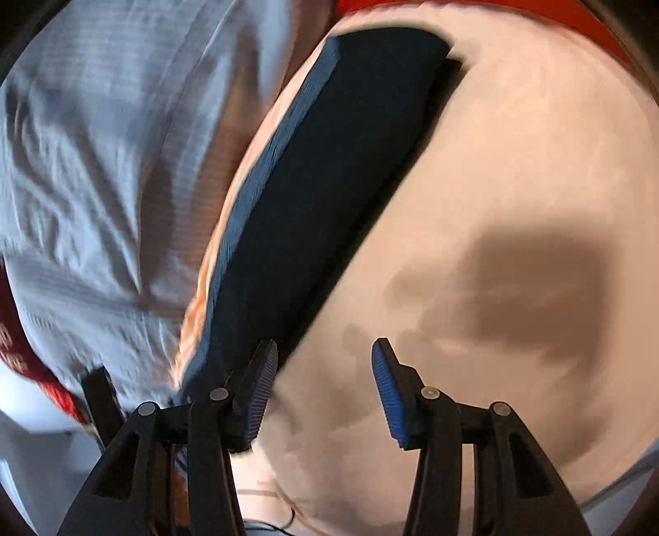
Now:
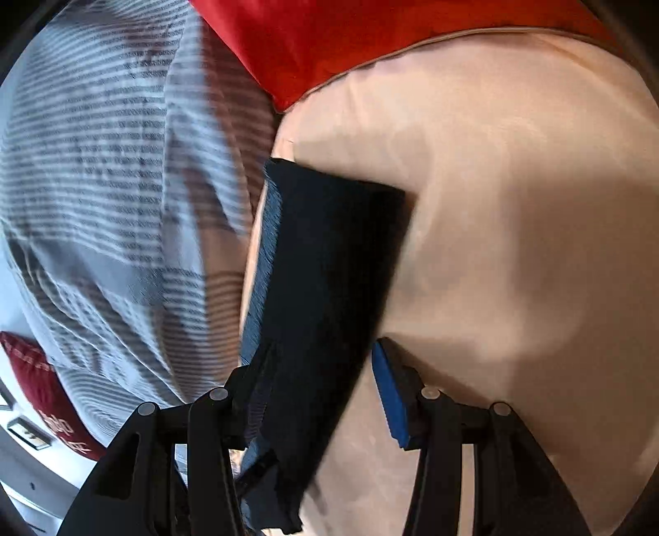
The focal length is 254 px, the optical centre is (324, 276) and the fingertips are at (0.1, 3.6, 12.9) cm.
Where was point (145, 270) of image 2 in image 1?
[156, 114]
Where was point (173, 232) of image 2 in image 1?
[202, 81]
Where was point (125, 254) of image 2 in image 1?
[142, 95]
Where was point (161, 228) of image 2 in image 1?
[191, 75]
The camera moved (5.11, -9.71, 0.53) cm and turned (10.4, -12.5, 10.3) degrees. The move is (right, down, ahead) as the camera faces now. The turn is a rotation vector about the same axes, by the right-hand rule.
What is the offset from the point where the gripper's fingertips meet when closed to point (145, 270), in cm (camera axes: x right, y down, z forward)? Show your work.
Match in image 1: (156, 114)
Lens distortion: too large to triangulate
Depth ~ 24.6 cm
Right of the camera ~ -21.1 cm
Down from the camera ~ -0.8 cm
From the fingertips = (right, down, depth) - fingertips = (-21.1, -0.8, 24.6) - (0.1, 3.6, 12.9) = (-21.2, -4.4, 11.7) cm
Between the fingers? no
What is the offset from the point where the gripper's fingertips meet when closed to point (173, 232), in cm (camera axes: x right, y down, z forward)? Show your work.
Match in image 1: (202, 81)
Lens distortion: too large to triangulate
Depth ~ 23.7 cm
Right of the camera ~ -16.4 cm
Down from the camera ~ -4.8 cm
From the fingertips = (right, down, depth) - fingertips = (-16.4, -4.8, 23.7) - (0.1, 3.6, 12.9) = (-16.5, -8.4, 10.8) cm
Between the fingers? no
